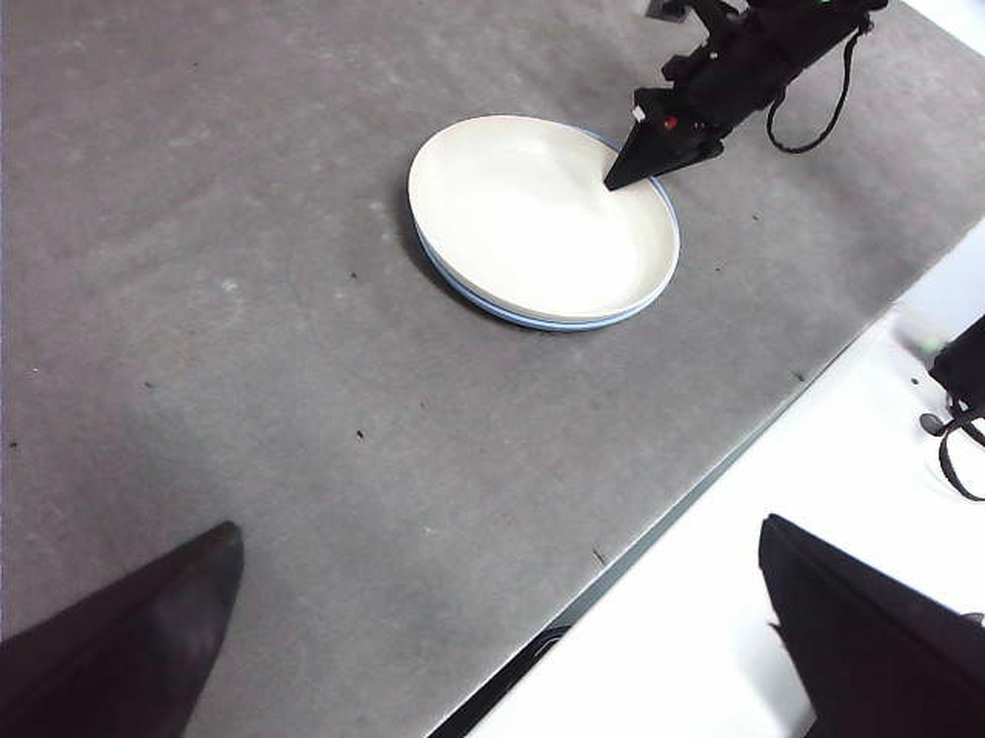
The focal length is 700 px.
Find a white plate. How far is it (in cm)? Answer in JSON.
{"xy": [530, 214], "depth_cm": 53.4}
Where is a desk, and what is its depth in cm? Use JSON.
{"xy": [233, 309], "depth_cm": 44.7}
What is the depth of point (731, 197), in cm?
61.1
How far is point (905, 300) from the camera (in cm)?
58.6
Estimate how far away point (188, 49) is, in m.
0.568
